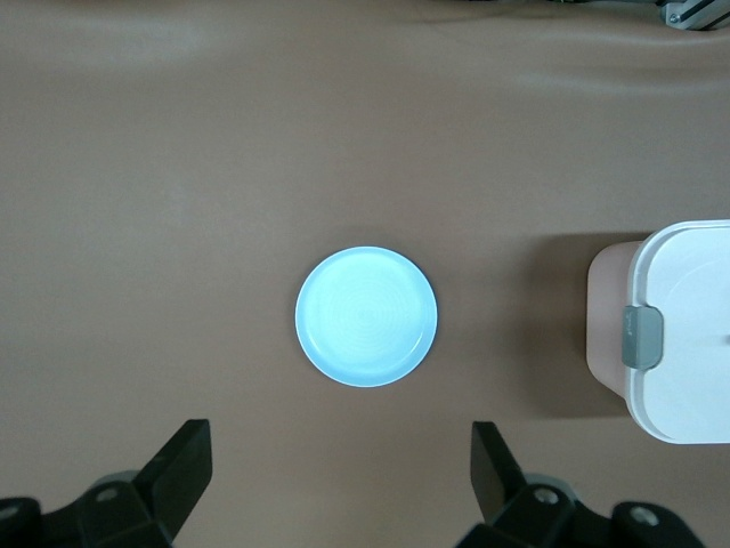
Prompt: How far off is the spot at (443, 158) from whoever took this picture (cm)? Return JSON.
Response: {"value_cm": 58.6}

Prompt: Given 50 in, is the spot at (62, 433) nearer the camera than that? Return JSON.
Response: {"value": true}

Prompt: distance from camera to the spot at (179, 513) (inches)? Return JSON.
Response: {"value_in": 4.9}

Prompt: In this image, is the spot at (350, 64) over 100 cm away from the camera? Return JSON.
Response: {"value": false}

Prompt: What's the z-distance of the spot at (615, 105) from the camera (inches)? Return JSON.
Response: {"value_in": 23.2}

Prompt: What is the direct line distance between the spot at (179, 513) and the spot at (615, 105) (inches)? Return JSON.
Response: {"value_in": 26.5}

